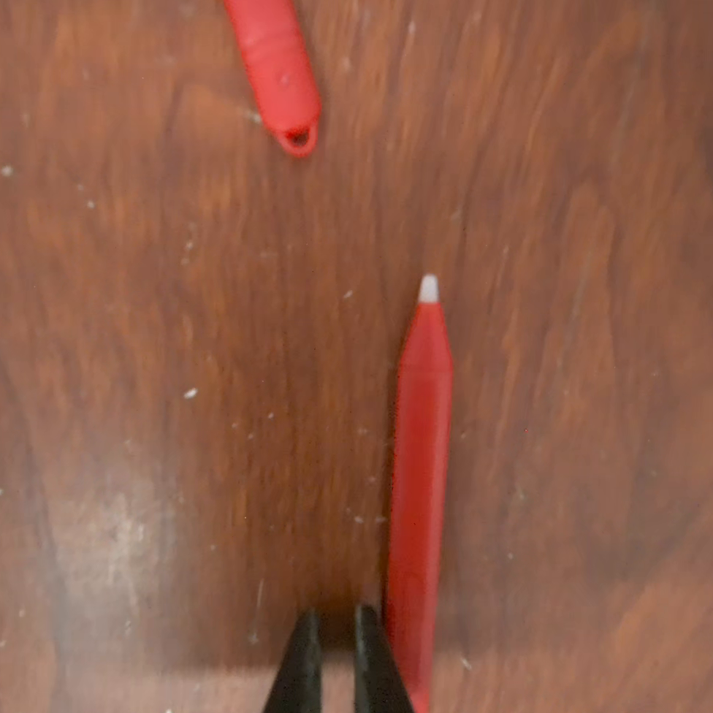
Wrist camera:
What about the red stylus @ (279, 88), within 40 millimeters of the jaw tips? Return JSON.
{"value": false}
